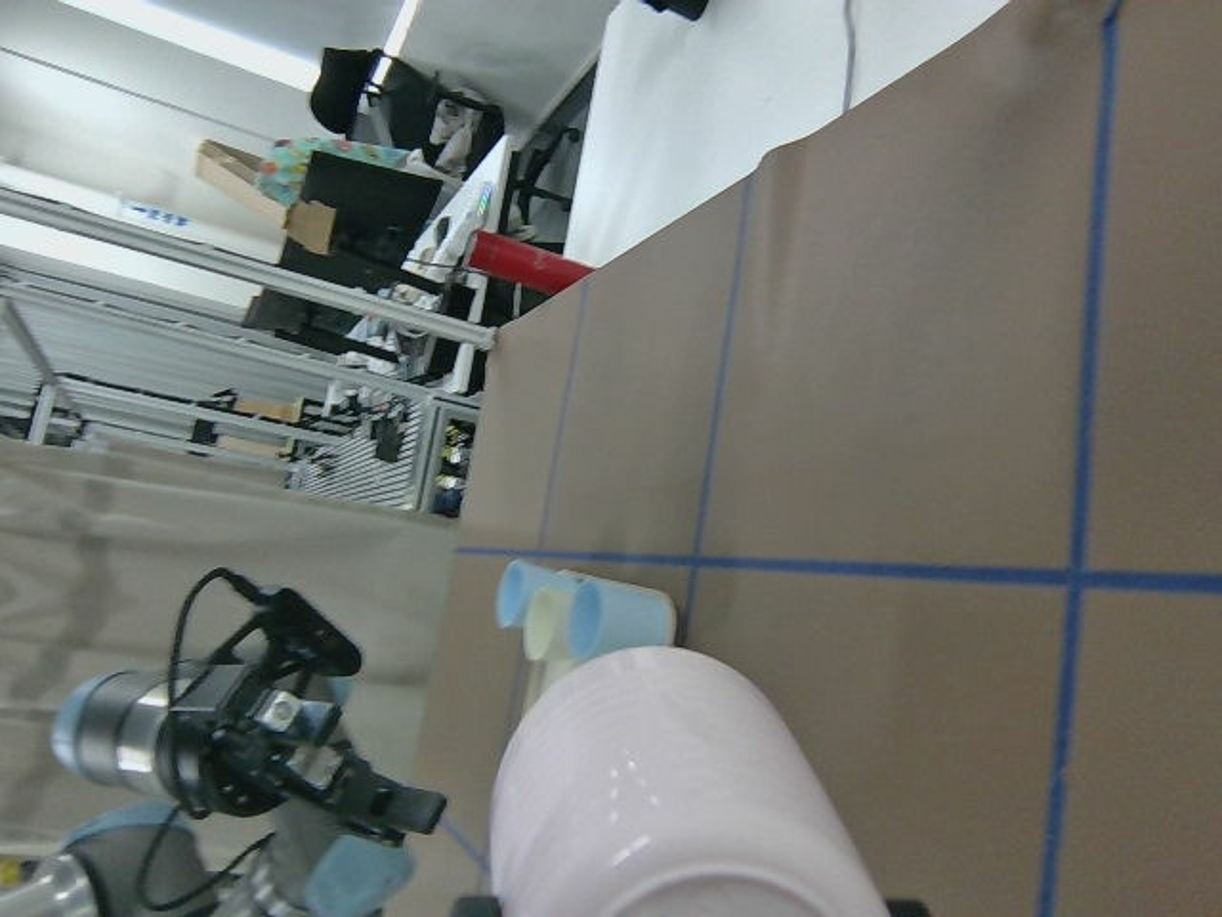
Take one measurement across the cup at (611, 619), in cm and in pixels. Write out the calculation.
Real span ≈ 10.3 cm
Opposite edges: (569, 619), (674, 619)
Span in pixels = 674 − 569 = 105 px
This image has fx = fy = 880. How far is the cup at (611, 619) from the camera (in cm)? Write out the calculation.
Depth = focal length × real span ÷ span in pixels = 880 × 10.3 ÷ 105 = 86.3 cm
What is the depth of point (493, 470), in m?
1.459
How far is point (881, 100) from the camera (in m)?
0.737
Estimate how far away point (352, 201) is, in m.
2.225
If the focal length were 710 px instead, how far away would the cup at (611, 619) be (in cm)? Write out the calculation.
Depth = focal length × real span ÷ span in pixels = 710 × 10.3 ÷ 105 = 69.6 cm
